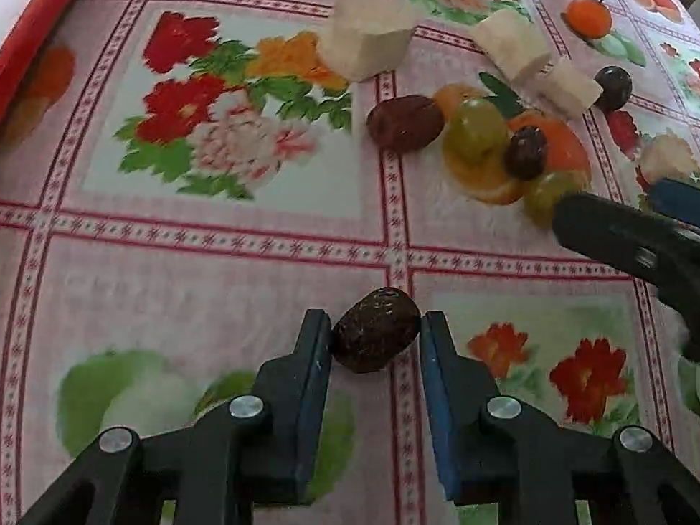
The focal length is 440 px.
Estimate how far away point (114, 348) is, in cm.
10.7
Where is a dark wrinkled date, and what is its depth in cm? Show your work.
Position in the image: (378, 327)
Edges: (339, 361), (411, 299)
Size in pixels = √((411 − 339)² + (361 − 299)²) = 95 px
Physical size ≈ 2.7 cm
Depth = focal length × physical size / size in pixels = 440 × 2.7 / 95 = 12.5 cm
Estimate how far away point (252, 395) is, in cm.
8.4
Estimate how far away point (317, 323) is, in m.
0.11
